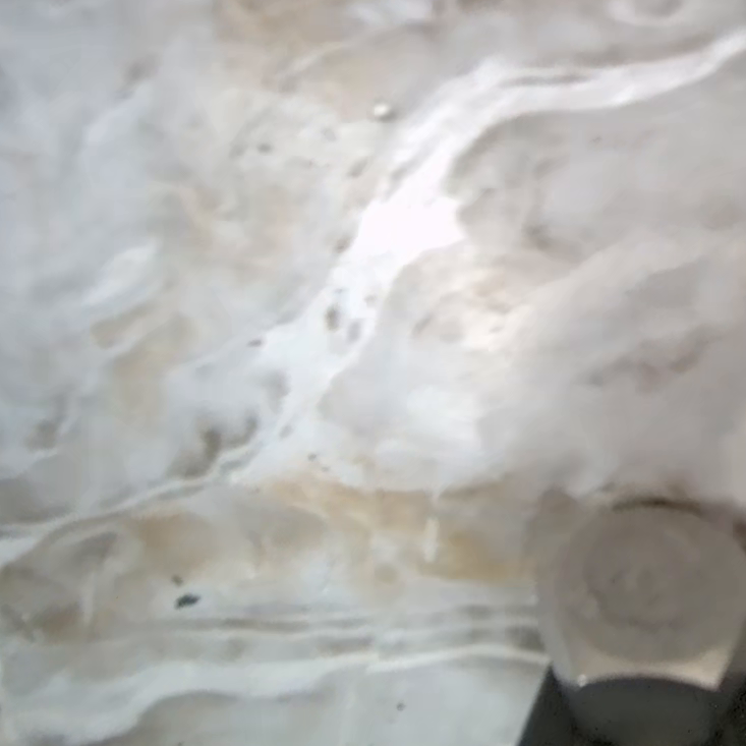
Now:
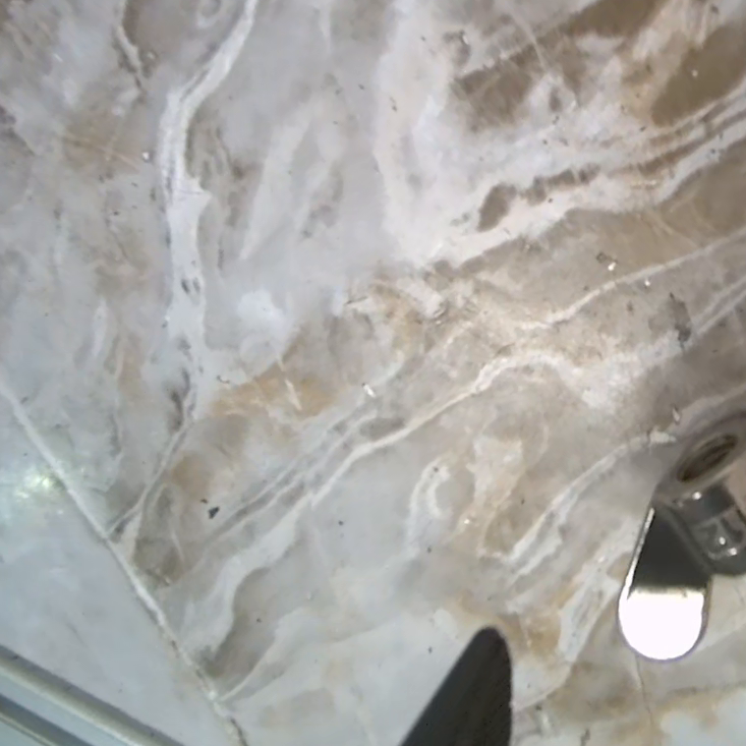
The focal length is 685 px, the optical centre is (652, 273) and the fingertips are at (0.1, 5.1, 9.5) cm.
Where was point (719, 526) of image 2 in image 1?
out of view
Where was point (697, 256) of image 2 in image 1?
out of view
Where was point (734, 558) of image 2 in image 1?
out of view
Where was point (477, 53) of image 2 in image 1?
out of view
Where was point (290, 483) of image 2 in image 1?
[348, 630]
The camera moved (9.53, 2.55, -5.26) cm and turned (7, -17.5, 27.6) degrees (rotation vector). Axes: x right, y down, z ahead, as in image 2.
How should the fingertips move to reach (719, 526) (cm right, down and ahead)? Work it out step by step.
Match in image 1: out of view, so can't triangulate
Depth ≈ 10.9 cm
Right of the camera ≈ 1.1 cm
Down from the camera ≈ 3.8 cm
From the fingertips = (right, down, depth) - fingertips = (1.1, 3.8, 10.9) - (0.1, 5.1, 9.5) = (1.0, -1.3, 1.4) cm
If I closed now, would that point be between the fingertips? no
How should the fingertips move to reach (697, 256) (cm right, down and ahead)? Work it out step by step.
Match in image 1: out of view, so can't triangulate
Depth ≈ 11.5 cm
Right of the camera = (x - centre x) * depth / focal length = (697 - 652) * 11.5 / 685 = 0.8 cm
Down from the camera = (y - centre y) * depth / focal length = (256 - 273) * 11.5 / 685 = -0.3 cm
From the fingertips = (right, down, depth) - fingertips = (0.8, -0.3, 11.5) - (0.1, 5.1, 9.5) = (0.7, -5.4, 2.0) cm
If I closed now, would that point be between the fingertips? no
